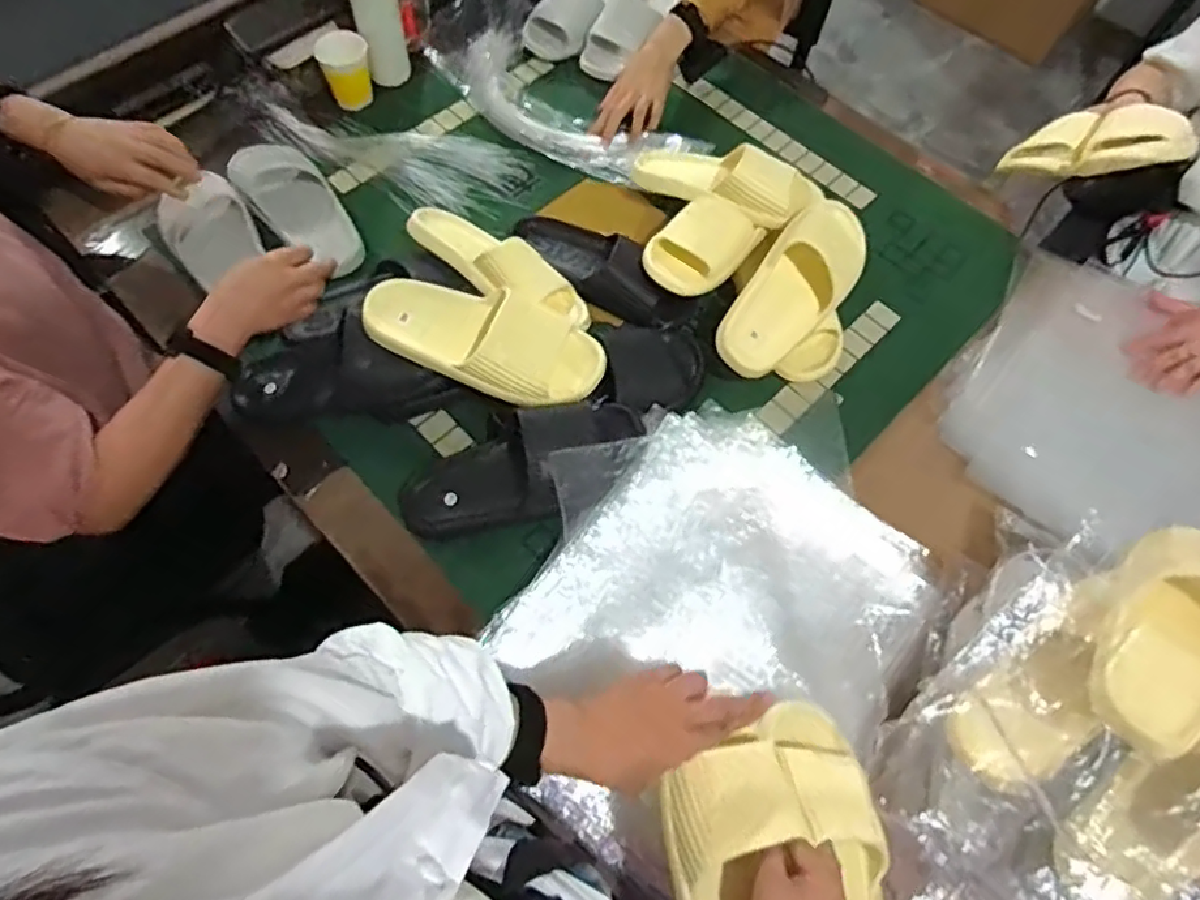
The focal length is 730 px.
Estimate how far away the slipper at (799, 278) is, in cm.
85.1
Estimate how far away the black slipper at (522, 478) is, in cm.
79.2
